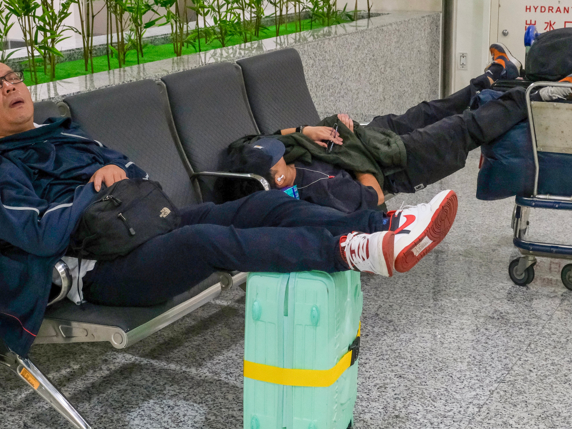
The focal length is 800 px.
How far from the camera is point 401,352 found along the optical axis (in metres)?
2.74

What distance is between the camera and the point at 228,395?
251 centimetres

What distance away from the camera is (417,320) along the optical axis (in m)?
2.98

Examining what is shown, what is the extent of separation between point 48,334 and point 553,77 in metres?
2.15

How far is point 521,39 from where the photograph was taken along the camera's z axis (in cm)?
529

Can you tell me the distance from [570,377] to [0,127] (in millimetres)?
1894

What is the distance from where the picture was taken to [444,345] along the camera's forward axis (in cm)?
277

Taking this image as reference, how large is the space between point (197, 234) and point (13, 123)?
2.18 ft

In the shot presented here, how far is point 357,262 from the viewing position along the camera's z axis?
2.00 m

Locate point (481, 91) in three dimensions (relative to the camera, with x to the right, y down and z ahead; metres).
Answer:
(0.78, -0.49, 3.17)

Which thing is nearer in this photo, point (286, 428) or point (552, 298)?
point (286, 428)

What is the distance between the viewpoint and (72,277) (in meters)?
2.25

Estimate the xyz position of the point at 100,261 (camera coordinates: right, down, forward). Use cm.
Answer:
(-51, 13, 226)

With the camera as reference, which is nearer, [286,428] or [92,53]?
[286,428]

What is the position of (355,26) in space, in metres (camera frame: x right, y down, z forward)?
(0.43, -1.16, 4.91)

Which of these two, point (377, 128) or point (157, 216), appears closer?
point (157, 216)

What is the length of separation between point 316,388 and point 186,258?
0.50m

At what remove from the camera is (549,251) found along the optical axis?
3.08 meters

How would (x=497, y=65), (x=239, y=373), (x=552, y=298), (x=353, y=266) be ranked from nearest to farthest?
(x=353, y=266) < (x=239, y=373) < (x=552, y=298) < (x=497, y=65)

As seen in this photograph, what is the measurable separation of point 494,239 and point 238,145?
4.70 ft

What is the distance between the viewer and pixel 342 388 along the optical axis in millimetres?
2108

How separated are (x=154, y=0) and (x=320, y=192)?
49.7 inches

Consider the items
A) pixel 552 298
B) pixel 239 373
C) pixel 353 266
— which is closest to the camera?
pixel 353 266
